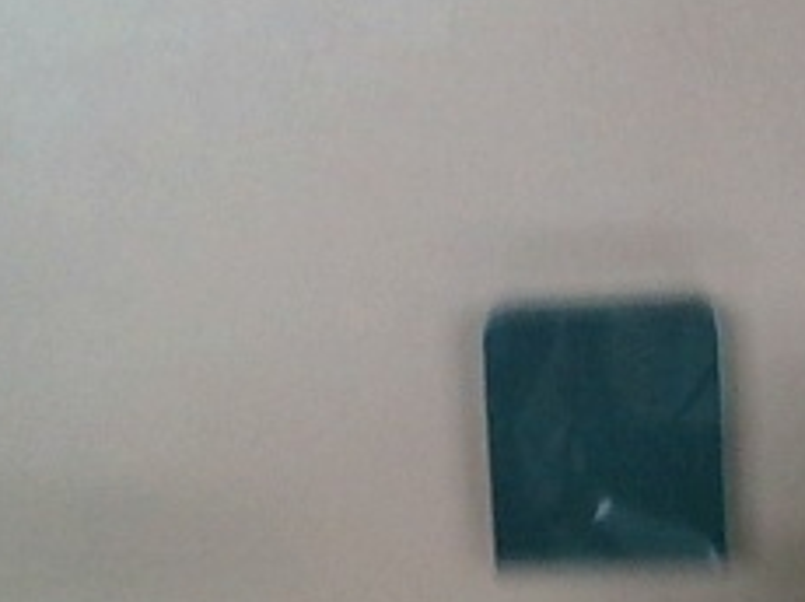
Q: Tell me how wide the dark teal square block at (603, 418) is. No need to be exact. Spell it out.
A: Seven centimetres.
